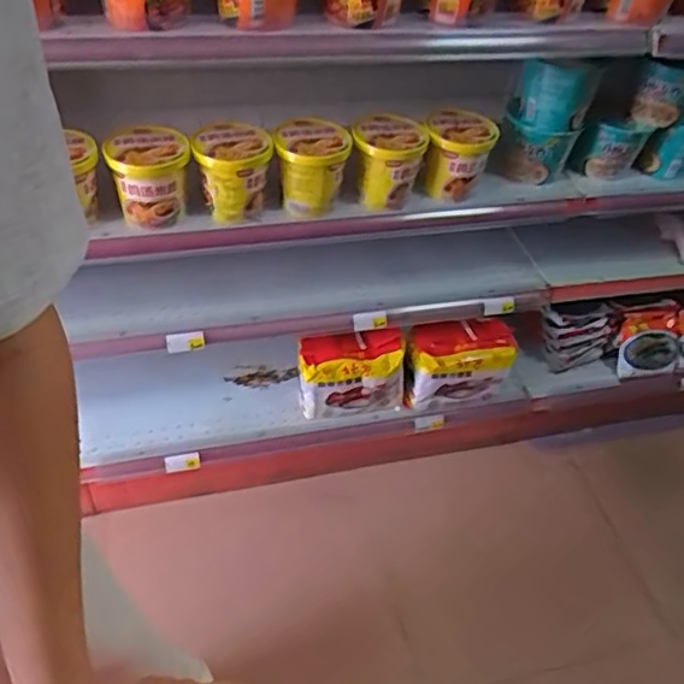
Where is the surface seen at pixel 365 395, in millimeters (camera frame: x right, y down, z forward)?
(44, 101, 1281)

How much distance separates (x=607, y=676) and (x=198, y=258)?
1.067 metres

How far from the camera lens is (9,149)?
288mm

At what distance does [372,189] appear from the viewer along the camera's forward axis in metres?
1.039

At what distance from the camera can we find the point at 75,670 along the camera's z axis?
379mm

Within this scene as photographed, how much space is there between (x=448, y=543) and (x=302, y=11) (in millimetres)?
1084

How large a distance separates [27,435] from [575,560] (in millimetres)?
1277

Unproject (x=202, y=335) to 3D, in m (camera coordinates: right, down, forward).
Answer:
(-0.226, -0.011, 1.111)

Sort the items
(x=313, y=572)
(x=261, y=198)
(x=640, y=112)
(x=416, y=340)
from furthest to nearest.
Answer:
(x=313, y=572)
(x=416, y=340)
(x=640, y=112)
(x=261, y=198)

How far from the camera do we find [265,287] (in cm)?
120.6

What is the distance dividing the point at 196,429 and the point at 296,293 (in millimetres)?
321

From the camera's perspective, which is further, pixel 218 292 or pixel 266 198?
pixel 218 292

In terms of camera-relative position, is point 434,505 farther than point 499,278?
Yes

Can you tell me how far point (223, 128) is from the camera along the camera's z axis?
985mm

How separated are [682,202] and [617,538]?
2.233 feet

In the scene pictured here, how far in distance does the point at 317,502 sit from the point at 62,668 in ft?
3.891

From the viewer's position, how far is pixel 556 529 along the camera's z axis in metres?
1.409

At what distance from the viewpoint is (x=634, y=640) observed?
1267mm

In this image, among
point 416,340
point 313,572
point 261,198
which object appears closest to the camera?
point 261,198

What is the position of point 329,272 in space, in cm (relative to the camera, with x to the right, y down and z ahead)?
(-2.4, -13.3, 130.8)

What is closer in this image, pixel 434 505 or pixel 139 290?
pixel 139 290

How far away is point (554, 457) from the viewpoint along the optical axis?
1434 mm

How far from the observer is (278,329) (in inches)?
45.15
